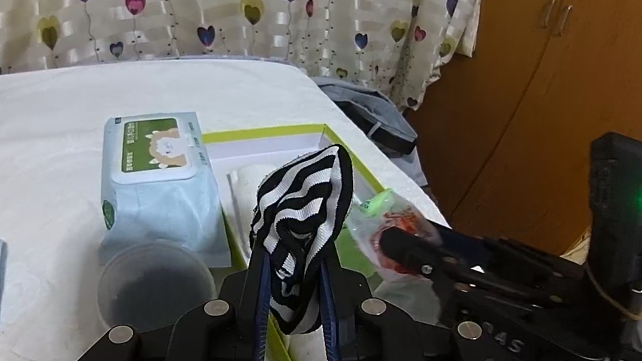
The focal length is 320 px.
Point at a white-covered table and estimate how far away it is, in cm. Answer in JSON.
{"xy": [52, 144], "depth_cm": 28.6}
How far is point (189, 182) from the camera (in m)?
0.209
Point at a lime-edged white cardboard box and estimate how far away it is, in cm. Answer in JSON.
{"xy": [287, 130], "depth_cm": 34.7}
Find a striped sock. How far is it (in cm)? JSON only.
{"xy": [302, 206], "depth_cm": 11.1}
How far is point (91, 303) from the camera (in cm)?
18.0
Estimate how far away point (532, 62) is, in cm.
66.9
